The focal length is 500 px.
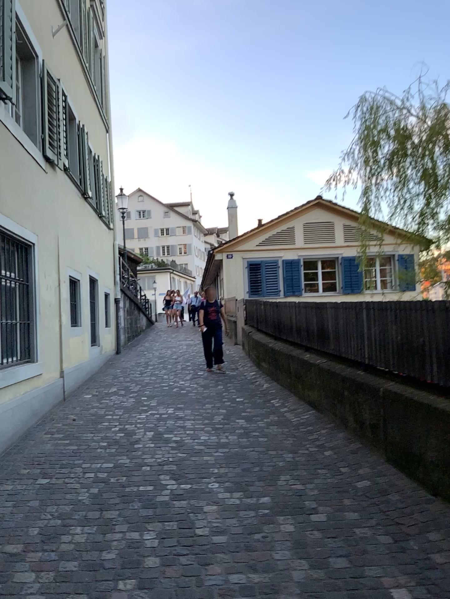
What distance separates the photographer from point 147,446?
456 cm

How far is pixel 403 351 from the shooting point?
3.87 meters

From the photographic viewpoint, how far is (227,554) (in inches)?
107

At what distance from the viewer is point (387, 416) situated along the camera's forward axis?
4027 millimetres

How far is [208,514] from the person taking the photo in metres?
3.18

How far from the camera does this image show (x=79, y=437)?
4797 millimetres

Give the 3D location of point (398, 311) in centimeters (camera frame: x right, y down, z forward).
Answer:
(137, 14, 393)

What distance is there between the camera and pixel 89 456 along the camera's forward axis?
427 centimetres

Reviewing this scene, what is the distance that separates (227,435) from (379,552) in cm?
239

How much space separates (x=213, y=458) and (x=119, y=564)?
5.60ft

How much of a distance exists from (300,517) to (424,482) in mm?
928

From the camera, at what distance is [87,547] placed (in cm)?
279

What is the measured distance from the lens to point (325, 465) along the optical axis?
4.07 metres

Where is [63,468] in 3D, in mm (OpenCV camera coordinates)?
(-1285, 1402, 3990)

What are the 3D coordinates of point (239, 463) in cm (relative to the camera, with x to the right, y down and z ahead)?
(13, 142, 415)
